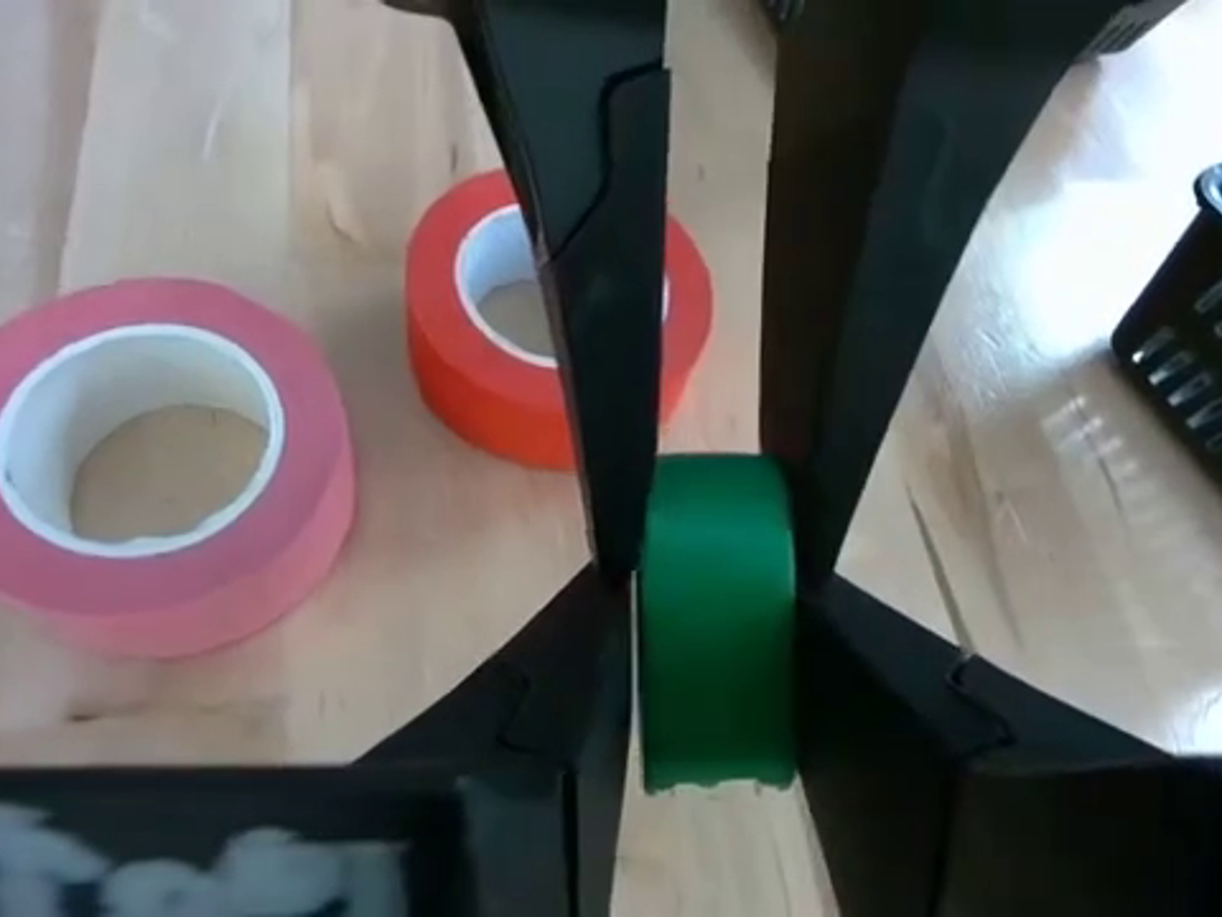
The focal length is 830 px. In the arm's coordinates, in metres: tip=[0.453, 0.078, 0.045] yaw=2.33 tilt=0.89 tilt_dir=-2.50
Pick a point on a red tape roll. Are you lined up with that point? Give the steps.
Red tape roll: at (487, 385)
Where the gripper would land if lowered vertically: (718, 598)
Error right in the image ≈ -0.035 m
Error up in the image ≈ 0.048 m
Image right, in the arm's axes = (cos(yaw), sin(yaw)) = (cos(2.33), sin(2.33)) = (-0.688, 0.725)
Image up, in the arm's axes = (-sin(yaw), cos(yaw)) = (-0.725, -0.688)
Move = error right · image right + error up · image up = -0.035 · (-0.688, 0.725) + 0.048 · (-0.725, -0.688) = (-0.011, -0.058) m
New position = tip + move = (0.453, 0.078) + (-0.011, -0.058) = (0.442, 0.020) m
Length of the move = √((-0.011)² + (-0.058)²) = 0.059 m
Lined up (within 0.02 m)? 0.059 ≥ 0.02, so no
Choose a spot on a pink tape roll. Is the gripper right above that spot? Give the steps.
Pink tape roll: at (131, 347)
Where the gripper would land if lowered vertically: (718, 598)
Error right in the image ≈ -0.096 m
Error up in the image ≈ 0.048 m
Image right, in the arm's axes = (cos(yaw), sin(yaw)) = (cos(2.33), sin(2.33)) = (-0.688, 0.725)
Image up, in the arm's axes = (-sin(yaw), cos(yaw)) = (-0.725, -0.688)
Move = error right · image right + error up · image up = -0.096 · (-0.688, 0.725) + 0.048 · (-0.725, -0.688) = (0.031, -0.103) m
New position = tip + move = (0.453, 0.078) + (0.031, -0.103) = (0.484, -0.025) m
Length of the move = √(0.031² + (-0.103)²) = 0.108 m
Lined up (within 0.02 m)? 0.108 ≥ 0.02, so no
